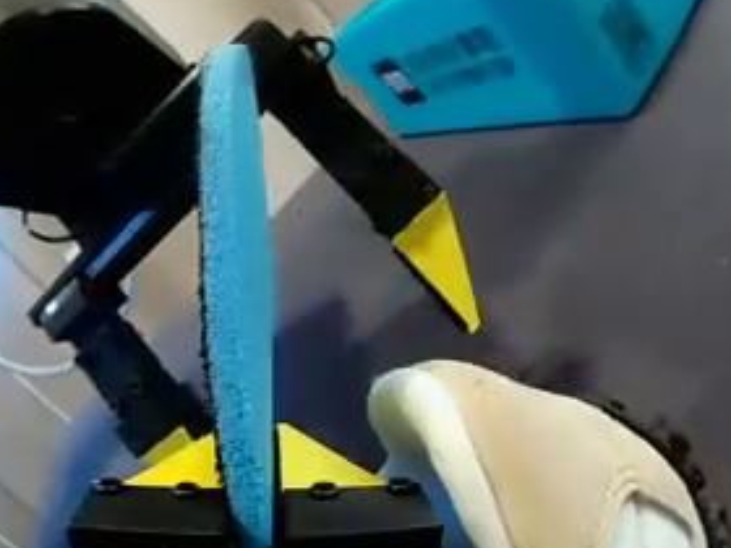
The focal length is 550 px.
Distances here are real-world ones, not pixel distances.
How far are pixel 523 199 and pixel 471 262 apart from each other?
2.19 inches

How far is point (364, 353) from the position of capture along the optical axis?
1.174ft

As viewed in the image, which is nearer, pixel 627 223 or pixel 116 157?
pixel 116 157

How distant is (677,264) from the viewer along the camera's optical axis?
0.708ft

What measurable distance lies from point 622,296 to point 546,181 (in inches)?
5.13

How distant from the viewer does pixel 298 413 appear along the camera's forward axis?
1.172ft

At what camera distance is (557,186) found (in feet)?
1.078

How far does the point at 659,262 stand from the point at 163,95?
215 millimetres

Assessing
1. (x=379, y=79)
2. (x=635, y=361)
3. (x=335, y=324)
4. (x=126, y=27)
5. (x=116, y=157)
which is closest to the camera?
(x=126, y=27)

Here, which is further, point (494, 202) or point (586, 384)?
point (494, 202)

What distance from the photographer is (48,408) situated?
170.3 cm

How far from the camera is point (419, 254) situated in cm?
15.1

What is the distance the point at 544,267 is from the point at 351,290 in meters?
0.188

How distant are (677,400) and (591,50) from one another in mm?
220

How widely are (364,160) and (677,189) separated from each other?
0.600ft

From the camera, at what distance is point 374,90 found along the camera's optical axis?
0.573m

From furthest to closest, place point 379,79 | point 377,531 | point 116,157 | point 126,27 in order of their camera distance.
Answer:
point 379,79, point 116,157, point 126,27, point 377,531

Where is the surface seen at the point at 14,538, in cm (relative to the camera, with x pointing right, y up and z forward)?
(-128.3, -107.6, 162.9)

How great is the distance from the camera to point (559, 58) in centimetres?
32.2

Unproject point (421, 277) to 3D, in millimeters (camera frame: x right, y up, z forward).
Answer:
(16, -1, 154)

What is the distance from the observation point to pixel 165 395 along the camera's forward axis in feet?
0.539

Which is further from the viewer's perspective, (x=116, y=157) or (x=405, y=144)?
(x=405, y=144)

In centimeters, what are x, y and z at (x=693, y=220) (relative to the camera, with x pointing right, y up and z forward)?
(15.4, 2.1, 22.3)
